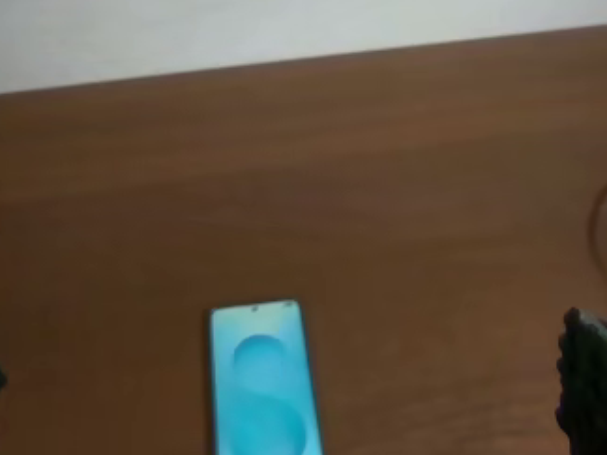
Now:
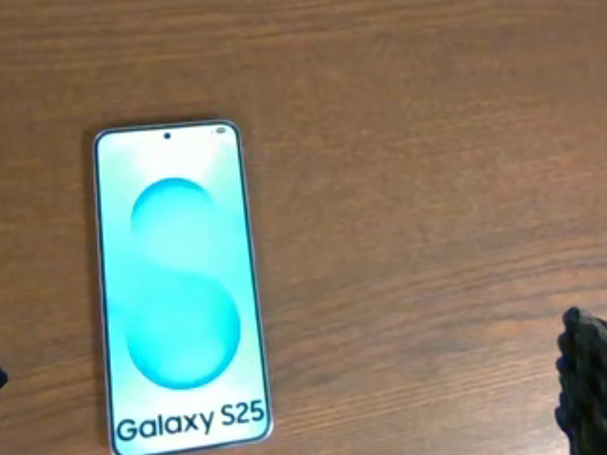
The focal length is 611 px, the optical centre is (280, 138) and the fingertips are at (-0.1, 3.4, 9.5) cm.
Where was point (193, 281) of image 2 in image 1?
[273, 404]
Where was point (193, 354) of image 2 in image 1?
[273, 454]
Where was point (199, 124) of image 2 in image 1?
[275, 302]
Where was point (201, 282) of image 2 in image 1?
[278, 404]
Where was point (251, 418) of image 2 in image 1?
out of view
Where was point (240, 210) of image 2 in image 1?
[304, 356]
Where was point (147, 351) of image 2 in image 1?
[242, 451]
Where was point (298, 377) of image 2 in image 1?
out of view
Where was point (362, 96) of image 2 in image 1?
[385, 281]
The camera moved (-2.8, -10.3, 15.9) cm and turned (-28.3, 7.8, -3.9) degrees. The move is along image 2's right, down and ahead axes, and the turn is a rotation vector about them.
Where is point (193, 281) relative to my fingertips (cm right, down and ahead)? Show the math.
Same point in image 1: (273, 404)
Lens distortion: small
Corrected for the turn = (273, 404) rotated by (28.3, -7.8, 3.9) degrees = (185, 84)
Disparity in y = 84 - 281 = -197 px
Pixels from centre = 84 - 138 = -54 px
Depth = (focal length × move down - pixels from centre × move ahead) / disparity = (611 × (-10.3) - (-54) × 15.9) / (-197) = (-6293.3 - (-858.6)) / (-197) = -5434.7 / (-197) = 27.6 cm
Right of the camera = (x - centre x) × depth / focal length = (193 - 280) × 27.6 / 611 = -3.9 cm
Down from the camera = (y - centre y) × depth / focal length = (281 - 138) × 27.6 / 611 = 6.5 cm
Offset = (right, down, depth) - fingertips = (-3.9, 6.5, 27.6) - (-0.1, 3.4, 9.5) = (-3.8, 3.1, 18.1) cm
Is that point where the fingertips would close? no
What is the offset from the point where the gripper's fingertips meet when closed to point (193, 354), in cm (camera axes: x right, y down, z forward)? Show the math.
Same point in image 1: (273, 454)
Lens distortion: small
Corrected for the turn = (273, 454) rotated by (28.3, -7.8, 3.9) degrees = (183, 125)
Disparity in y = 125 - 354 = -229 px
Pixels from centre = 125 - 138 = -13 px
Depth = (focal length × move down - pixels from centre × move ahead) / disparity = (611 × (-10.3) - (-13) × 15.9) / (-229) = (-6293.3 - (-206.7)) / (-229) = -6086.6 / (-229) = 26.6 cm
Right of the camera = (x - centre x) × depth / focal length = (193 - 280) × 26.6 / 611 = -3.8 cm
Down from the camera = (y - centre y) × depth / focal length = (354 - 138) × 26.6 / 611 = 9.4 cm
Offset = (right, down, depth) - fingertips = (-3.8, 9.4, 26.6) - (-0.1, 3.4, 9.5) = (-3.7, 6.0, 17.1) cm
Is that point where the fingertips would close? no
